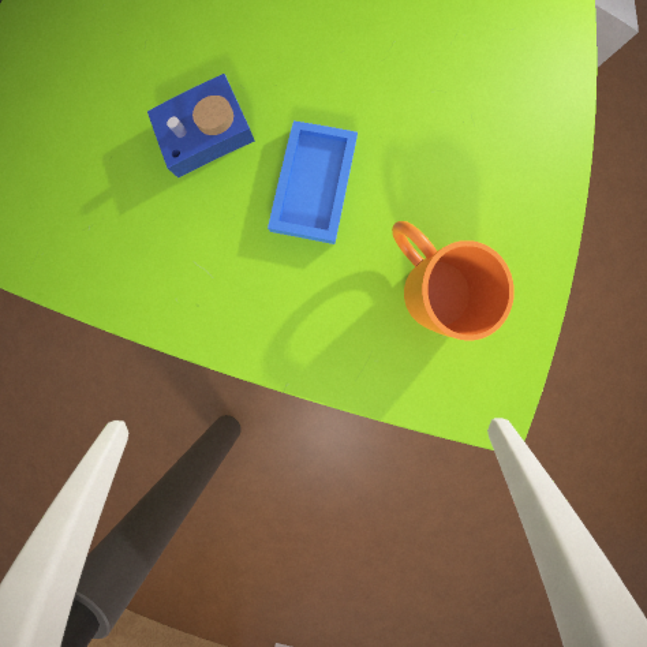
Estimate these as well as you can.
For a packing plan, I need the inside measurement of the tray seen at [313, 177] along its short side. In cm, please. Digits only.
4.3
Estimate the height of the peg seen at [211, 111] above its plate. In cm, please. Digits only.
1.4
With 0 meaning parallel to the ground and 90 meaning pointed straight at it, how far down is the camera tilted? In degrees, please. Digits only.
88
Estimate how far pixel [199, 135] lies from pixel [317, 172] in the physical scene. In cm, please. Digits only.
11.2
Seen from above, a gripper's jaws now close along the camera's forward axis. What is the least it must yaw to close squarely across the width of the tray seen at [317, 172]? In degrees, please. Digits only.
78
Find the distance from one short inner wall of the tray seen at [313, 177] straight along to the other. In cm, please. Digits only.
8.8
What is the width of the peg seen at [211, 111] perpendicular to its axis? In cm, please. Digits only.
3.4
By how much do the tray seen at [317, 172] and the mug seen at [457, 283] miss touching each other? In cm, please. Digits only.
4.7
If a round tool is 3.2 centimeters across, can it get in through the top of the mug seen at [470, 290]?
Yes
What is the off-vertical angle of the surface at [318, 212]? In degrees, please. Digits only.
90
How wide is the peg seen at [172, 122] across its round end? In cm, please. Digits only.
1.1
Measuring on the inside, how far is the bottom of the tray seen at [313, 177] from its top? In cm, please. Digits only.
1.0
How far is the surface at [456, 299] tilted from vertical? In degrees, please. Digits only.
90
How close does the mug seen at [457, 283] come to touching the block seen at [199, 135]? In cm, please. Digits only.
15.2
